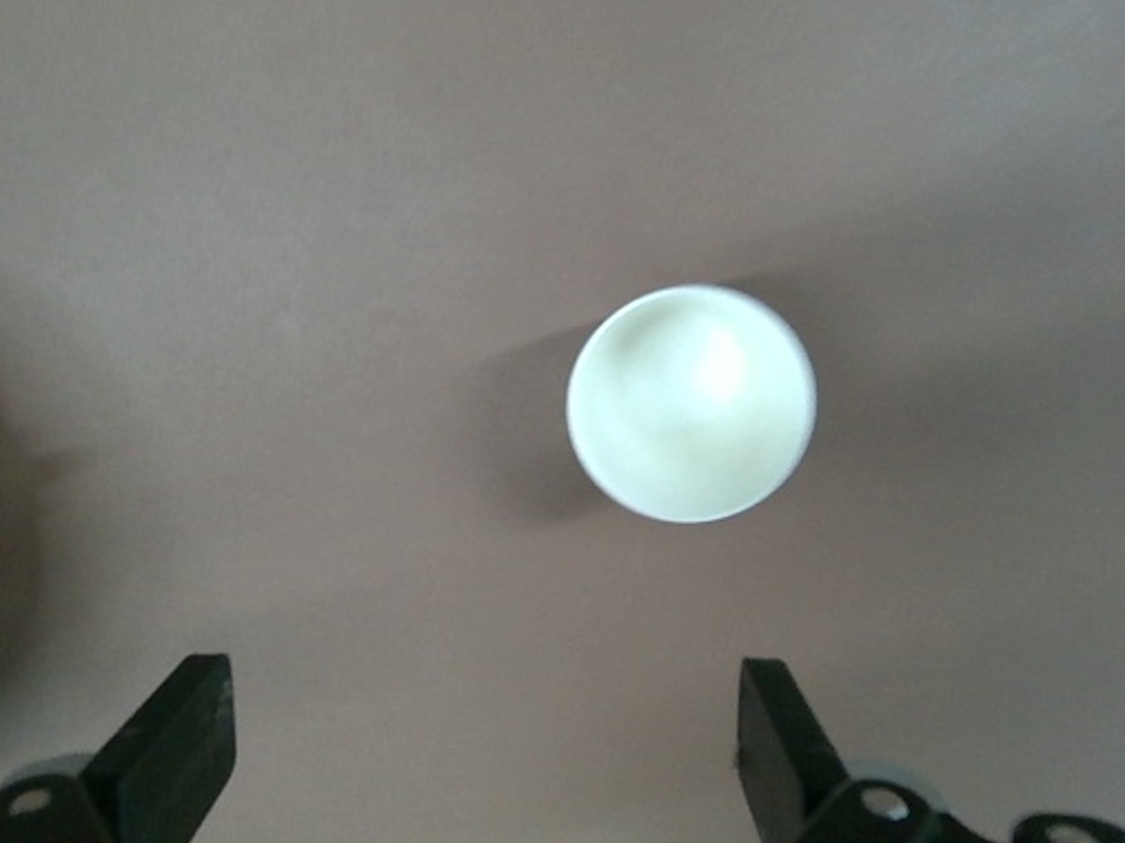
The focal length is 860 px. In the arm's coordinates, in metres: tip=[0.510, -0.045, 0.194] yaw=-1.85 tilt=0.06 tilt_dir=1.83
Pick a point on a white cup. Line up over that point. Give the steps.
White cup: pixel (693, 382)
Going straight down, the gripper lands at: (539, 469)
Gap right in the image ≈ 0.063 m
Gap up in the image ≈ 0.037 m
Image right, in the arm's axes = (cos(yaw), sin(yaw)) = (cos(-1.85), sin(-1.85)) = (-0.276, -0.961)
Image up, in the arm's axes = (-sin(yaw), cos(yaw)) = (0.961, -0.276)
Move = gap right · image right + gap up · image up = 0.063 · (-0.276, -0.961) + 0.037 · (0.961, -0.276) = (0.018, -0.071) m
Goal = tip + move = (0.510, -0.045) + (0.018, -0.071) = (0.528, -0.116) m
Length of the move = √(0.018² + (-0.071)²) = 0.073 m
Lined up to begin with (within 0.02 m)? 0.073 ≥ 0.02, so no
